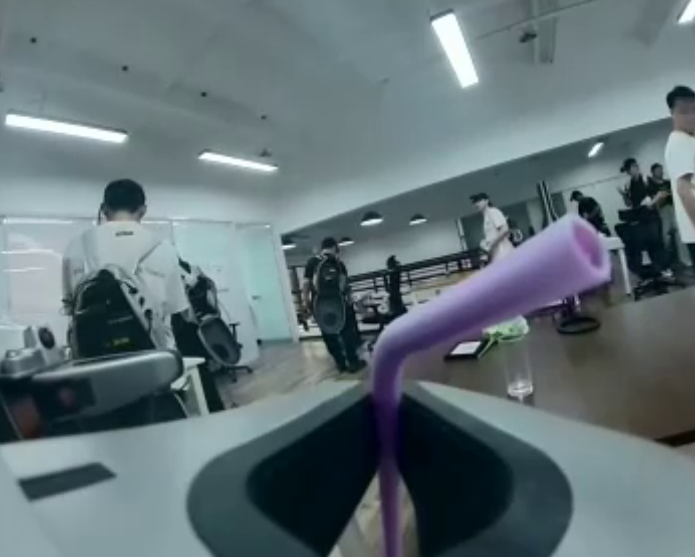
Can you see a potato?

No

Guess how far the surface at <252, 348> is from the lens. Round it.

5.1 meters

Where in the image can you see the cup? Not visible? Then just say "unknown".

<519, 381>

